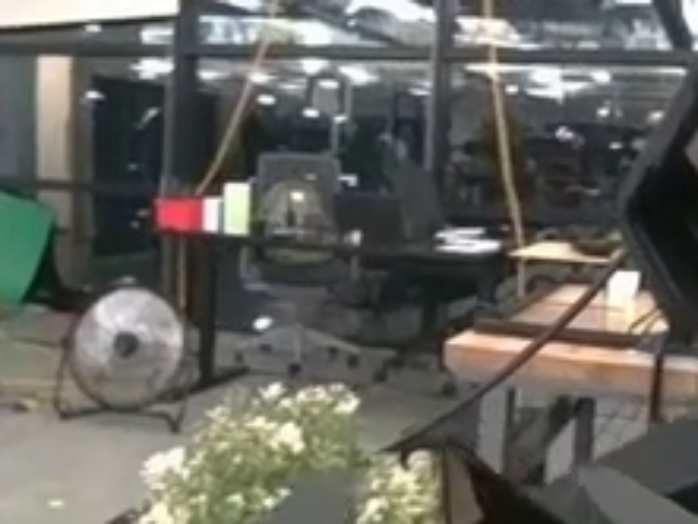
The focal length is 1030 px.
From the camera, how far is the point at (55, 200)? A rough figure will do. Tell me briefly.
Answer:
Seen from the camera, the point at (55, 200) lies at a depth of 17 feet.
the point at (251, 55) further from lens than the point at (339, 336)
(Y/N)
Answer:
Y.
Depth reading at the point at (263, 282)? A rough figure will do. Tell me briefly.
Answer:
The point at (263, 282) sits 15 feet from the camera.
